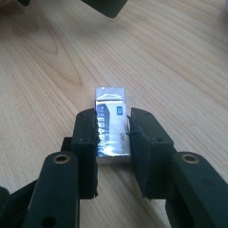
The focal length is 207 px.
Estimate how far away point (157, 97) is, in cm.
12.7
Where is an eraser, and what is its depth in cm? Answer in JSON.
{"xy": [112, 124], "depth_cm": 9.1}
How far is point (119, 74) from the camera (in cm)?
14.1
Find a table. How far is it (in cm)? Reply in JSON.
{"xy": [12, 95], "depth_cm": 14.3}
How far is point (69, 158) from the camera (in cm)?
6.8
